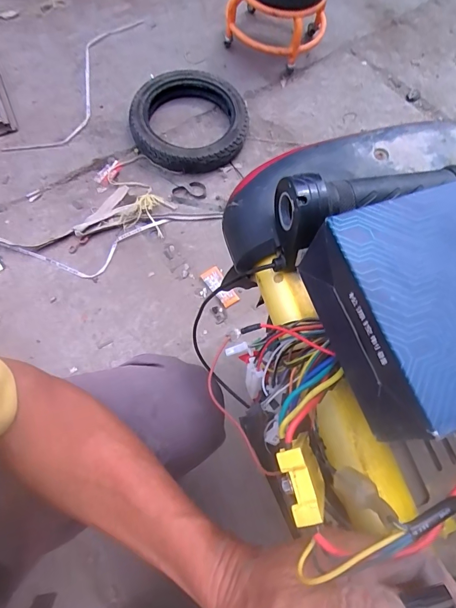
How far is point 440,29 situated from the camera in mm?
1300

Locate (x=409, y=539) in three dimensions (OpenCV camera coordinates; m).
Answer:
(0.086, 0.112, 0.174)

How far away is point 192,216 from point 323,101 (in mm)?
636

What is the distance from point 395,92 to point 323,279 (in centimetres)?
133.4

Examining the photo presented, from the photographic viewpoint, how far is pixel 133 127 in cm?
99.3

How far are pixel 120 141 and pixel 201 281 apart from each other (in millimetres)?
481

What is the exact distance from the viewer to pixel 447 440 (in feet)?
0.986

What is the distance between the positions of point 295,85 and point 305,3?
0.210m

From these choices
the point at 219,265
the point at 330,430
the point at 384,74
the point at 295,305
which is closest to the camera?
the point at 330,430

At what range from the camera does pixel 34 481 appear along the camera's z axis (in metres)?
0.295

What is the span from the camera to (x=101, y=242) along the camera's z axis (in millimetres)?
931

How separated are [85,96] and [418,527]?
1243mm

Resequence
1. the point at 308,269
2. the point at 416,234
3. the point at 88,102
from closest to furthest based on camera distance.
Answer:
the point at 416,234, the point at 308,269, the point at 88,102

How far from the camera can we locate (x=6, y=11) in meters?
1.026

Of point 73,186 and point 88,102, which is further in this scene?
point 88,102

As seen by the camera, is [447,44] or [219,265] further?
[447,44]

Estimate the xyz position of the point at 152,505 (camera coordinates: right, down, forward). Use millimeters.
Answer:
(-55, 146, 265)

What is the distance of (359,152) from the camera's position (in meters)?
0.313

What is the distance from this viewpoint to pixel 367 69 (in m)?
1.254

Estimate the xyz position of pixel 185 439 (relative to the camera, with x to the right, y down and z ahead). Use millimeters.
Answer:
(-42, 135, 364)

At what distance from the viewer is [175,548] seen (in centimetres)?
25.1

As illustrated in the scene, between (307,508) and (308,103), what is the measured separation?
1282mm

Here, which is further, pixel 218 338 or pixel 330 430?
pixel 218 338
